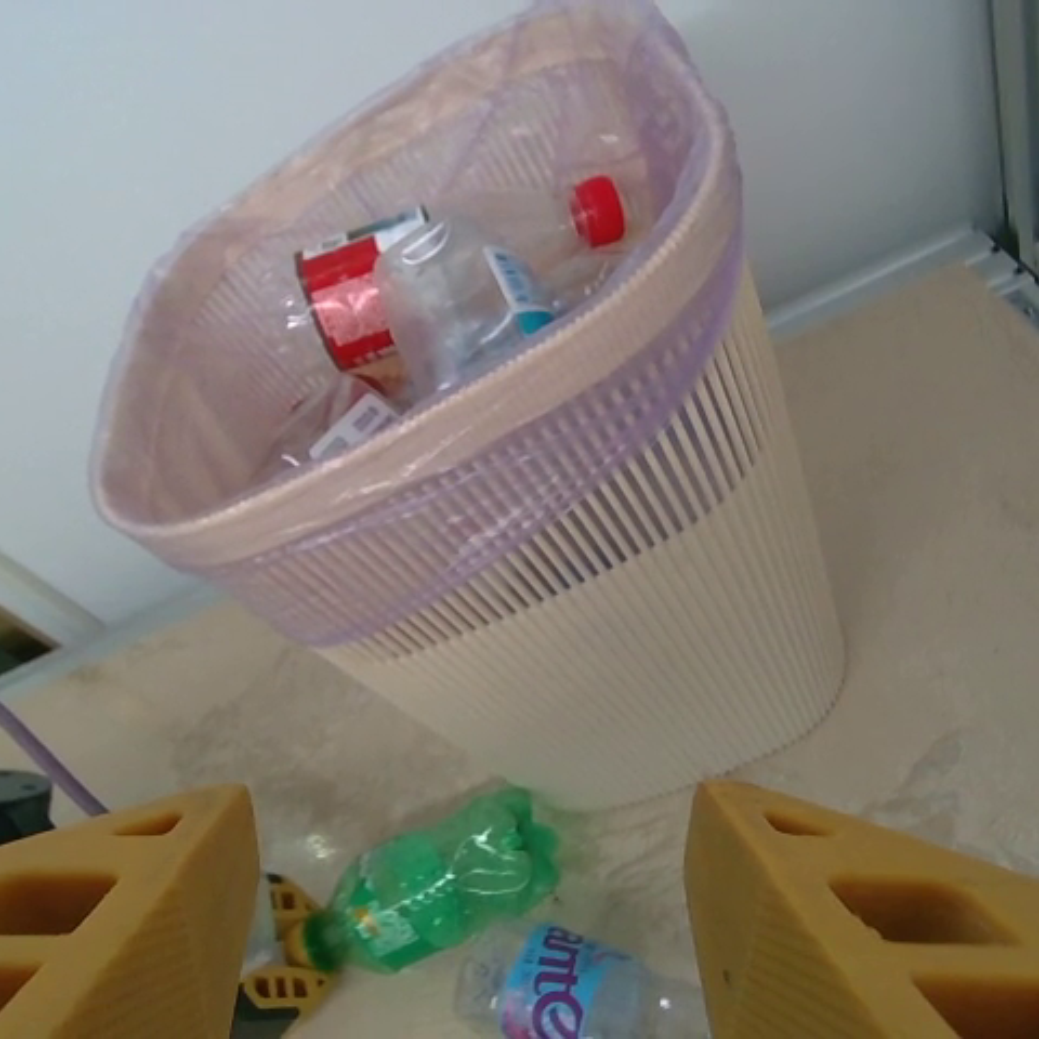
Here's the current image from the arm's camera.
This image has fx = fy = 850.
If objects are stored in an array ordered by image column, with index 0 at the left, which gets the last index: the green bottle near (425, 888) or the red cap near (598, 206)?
The red cap
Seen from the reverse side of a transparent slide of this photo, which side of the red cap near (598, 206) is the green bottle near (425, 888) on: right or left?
Right
